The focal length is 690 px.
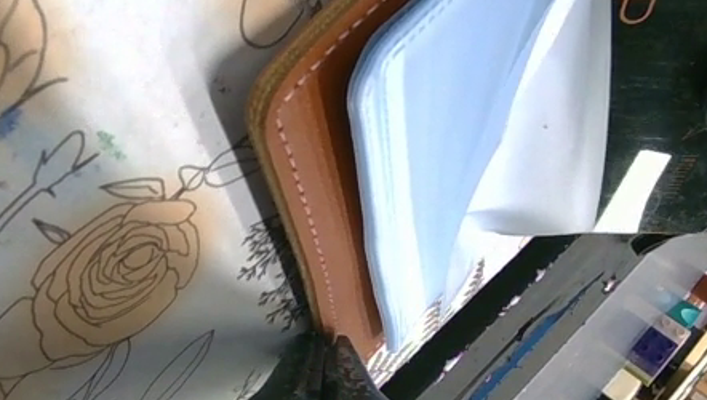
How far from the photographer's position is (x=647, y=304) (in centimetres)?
55.6

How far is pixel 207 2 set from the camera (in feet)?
0.264

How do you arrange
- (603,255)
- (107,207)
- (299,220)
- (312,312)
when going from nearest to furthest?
1. (107,207)
2. (299,220)
3. (312,312)
4. (603,255)

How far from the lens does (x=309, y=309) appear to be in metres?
0.140

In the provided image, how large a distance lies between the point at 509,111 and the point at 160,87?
7.5 centimetres

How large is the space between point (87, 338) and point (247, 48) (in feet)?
0.152

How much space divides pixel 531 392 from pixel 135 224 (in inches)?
13.47

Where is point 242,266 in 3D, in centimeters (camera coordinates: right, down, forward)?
(-1.9, 1.1, 11.4)

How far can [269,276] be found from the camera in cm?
12.2

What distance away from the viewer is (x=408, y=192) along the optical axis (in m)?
0.122

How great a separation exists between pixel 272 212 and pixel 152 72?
0.038 m

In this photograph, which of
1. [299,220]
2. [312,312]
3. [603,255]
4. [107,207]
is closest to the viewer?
[107,207]

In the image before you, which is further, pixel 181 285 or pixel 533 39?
pixel 533 39

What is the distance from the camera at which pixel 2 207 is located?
7.4 cm

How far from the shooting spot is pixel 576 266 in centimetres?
29.2

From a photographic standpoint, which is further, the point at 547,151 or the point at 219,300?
the point at 547,151

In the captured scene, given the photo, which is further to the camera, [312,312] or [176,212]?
[312,312]

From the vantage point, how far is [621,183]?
16.6 centimetres

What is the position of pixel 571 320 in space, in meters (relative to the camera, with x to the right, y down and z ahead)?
(0.108, 0.060, 0.342)

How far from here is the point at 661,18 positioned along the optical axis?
133mm

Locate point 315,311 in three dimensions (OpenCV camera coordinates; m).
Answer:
(-0.007, 0.022, 0.132)

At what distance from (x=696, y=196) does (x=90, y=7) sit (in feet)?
0.480
